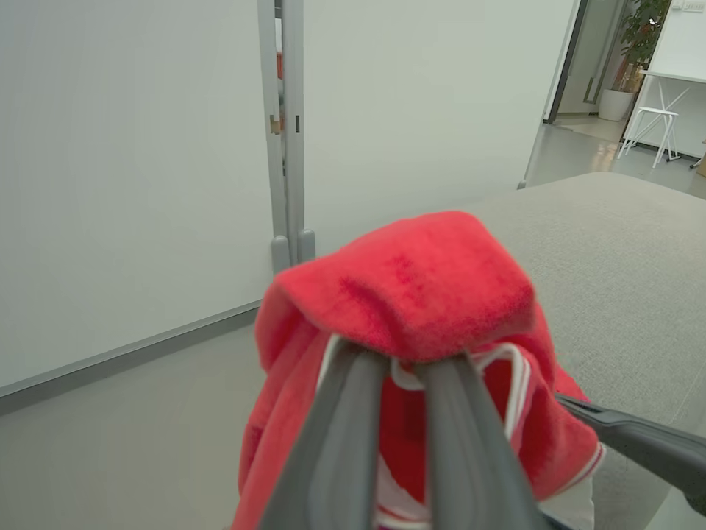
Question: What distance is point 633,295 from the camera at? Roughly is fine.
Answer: 48 centimetres

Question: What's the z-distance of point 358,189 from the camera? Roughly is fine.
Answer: 91 centimetres

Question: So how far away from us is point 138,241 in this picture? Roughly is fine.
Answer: 68 centimetres

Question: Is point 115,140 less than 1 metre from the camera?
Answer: Yep

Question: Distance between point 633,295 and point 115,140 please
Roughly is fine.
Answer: 82 centimetres

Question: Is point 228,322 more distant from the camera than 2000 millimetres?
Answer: Nope

